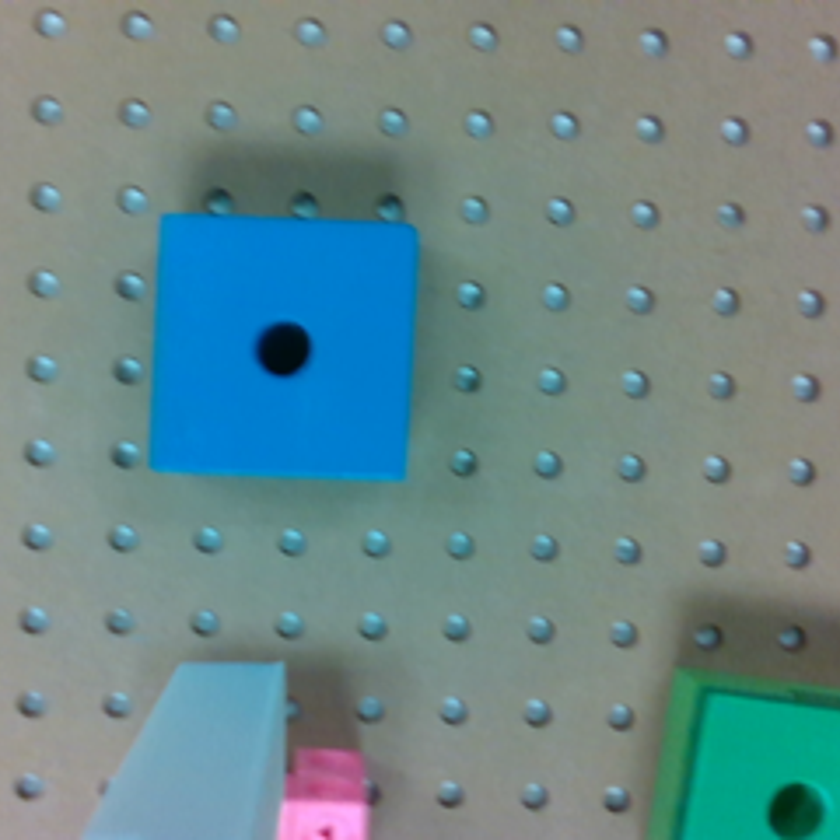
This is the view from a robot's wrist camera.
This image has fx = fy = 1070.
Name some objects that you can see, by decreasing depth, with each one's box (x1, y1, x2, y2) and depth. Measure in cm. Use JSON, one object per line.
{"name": "pink plastic block", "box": [294, 749, 364, 784], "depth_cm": 31.5}
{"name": "blue square block", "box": [150, 214, 416, 480], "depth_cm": 30.6}

